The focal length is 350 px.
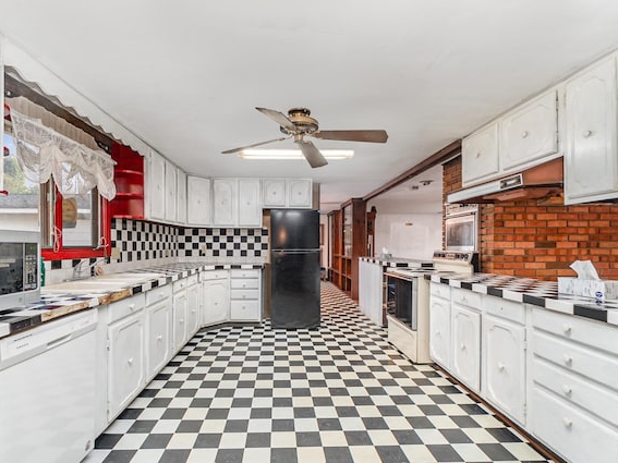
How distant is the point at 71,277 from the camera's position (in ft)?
9.04

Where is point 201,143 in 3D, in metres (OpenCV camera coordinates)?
(-1.10, -0.90, 3.52)

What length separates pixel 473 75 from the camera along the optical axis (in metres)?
2.19

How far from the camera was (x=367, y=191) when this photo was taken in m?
6.70

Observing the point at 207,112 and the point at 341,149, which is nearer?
the point at 207,112

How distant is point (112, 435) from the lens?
2084 millimetres

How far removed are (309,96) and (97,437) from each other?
8.23 feet

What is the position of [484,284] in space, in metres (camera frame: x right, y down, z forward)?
(1.24, 0.38, 2.55)

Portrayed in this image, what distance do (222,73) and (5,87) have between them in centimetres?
128

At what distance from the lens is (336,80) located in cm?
220

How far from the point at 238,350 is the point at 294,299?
123cm

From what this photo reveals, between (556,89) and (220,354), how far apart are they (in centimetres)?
364

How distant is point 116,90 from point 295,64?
1258 mm

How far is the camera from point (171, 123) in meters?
2.95

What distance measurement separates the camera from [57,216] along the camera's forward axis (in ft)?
8.57

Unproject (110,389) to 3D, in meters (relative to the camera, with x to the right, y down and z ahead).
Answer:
(-1.21, 0.96, 2.08)

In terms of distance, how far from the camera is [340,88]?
2320 millimetres

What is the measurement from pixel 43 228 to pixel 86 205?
59 centimetres

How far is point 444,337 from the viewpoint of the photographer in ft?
10.3

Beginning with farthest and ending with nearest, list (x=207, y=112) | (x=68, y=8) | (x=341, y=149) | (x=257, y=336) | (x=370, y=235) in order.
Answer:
(x=370, y=235), (x=257, y=336), (x=341, y=149), (x=207, y=112), (x=68, y=8)

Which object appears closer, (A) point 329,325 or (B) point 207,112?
(B) point 207,112

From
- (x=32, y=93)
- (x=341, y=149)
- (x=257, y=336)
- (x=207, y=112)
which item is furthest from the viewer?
(x=257, y=336)
